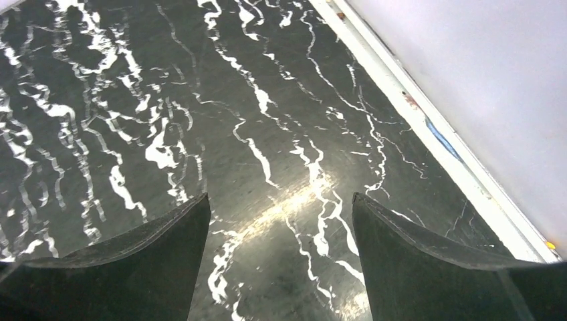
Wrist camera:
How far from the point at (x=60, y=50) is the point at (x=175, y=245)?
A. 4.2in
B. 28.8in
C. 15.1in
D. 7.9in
C. 15.1in

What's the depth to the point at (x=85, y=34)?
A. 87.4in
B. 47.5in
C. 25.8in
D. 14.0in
D. 14.0in

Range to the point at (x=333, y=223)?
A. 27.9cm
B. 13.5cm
A. 27.9cm

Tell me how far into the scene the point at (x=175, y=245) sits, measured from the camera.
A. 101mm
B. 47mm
A. 101mm

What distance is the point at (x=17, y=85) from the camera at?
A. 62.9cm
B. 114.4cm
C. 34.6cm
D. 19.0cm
C. 34.6cm

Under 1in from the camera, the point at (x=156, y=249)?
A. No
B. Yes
A. No

